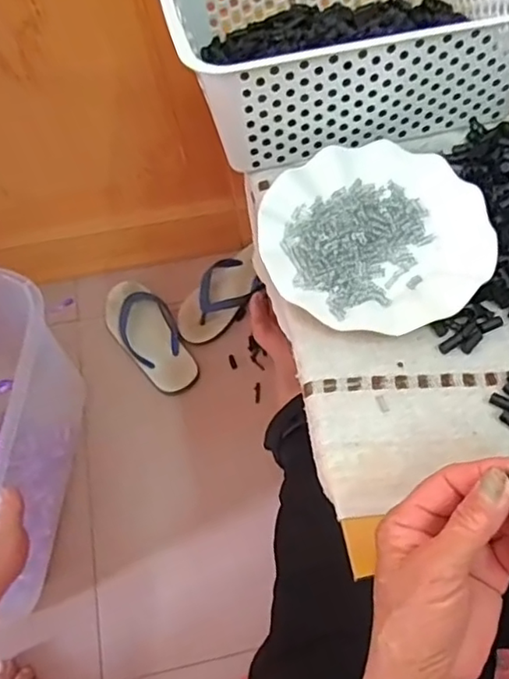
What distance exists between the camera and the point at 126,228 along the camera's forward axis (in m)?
1.074

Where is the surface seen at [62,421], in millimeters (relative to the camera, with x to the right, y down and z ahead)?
(-299, 135, 967)

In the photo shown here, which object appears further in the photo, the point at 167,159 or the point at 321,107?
the point at 167,159

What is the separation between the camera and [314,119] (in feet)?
1.637

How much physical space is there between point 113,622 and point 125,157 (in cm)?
66.8

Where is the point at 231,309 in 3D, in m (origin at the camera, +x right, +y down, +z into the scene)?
(-0.035, -0.048, 1.027)

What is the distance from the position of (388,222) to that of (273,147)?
0.118 meters

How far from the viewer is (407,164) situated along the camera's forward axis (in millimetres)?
508

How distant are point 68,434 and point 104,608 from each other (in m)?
0.273

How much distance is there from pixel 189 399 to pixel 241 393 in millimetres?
85

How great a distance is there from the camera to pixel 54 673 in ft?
2.613

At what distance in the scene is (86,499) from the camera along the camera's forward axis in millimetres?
909

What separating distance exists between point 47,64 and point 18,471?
0.541 metres

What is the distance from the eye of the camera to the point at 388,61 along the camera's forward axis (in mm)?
462

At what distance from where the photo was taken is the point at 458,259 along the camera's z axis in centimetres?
46.0

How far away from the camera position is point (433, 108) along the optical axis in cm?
51.4

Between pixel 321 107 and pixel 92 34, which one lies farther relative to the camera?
pixel 92 34

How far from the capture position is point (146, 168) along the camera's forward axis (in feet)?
3.077

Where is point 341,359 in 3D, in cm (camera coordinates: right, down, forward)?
(6.7, 1.6, 43.8)

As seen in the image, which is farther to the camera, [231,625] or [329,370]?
[231,625]

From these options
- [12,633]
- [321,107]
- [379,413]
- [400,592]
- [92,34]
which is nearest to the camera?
[400,592]

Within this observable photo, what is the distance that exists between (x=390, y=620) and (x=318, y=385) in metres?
0.192

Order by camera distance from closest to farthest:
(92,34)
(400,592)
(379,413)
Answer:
(400,592) < (379,413) < (92,34)
